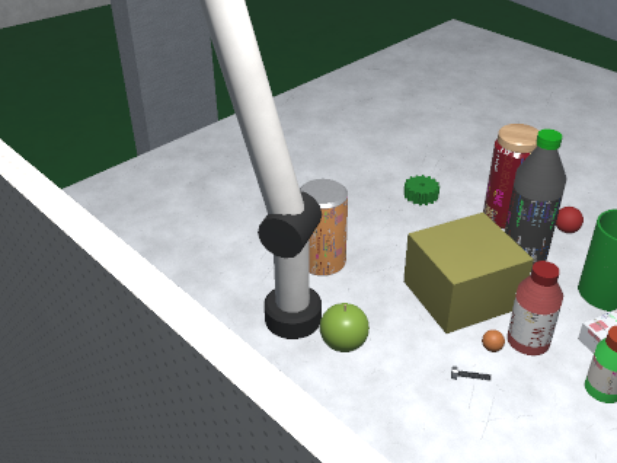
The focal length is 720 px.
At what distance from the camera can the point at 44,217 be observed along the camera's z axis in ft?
1.433

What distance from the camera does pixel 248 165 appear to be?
1212mm

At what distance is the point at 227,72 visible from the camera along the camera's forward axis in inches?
27.98

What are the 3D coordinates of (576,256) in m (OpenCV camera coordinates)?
(0.379, 0.036, 1.016)

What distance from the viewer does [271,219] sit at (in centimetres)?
79.0

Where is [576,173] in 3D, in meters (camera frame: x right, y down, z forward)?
(0.442, -0.095, 1.183)

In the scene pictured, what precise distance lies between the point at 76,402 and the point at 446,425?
15.76 inches

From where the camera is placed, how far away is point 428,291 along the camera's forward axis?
0.914 metres

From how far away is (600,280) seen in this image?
2.987 ft

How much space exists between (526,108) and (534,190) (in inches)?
19.75

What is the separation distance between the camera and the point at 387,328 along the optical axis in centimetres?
90.8

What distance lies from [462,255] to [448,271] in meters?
0.036

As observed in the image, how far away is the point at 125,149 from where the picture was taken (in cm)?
255.1

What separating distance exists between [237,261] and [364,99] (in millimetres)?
529

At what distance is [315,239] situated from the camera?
945 millimetres

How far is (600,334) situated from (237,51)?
0.536m

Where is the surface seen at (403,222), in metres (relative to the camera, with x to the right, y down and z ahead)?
(0.144, -0.014, 1.083)

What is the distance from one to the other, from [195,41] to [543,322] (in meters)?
1.785
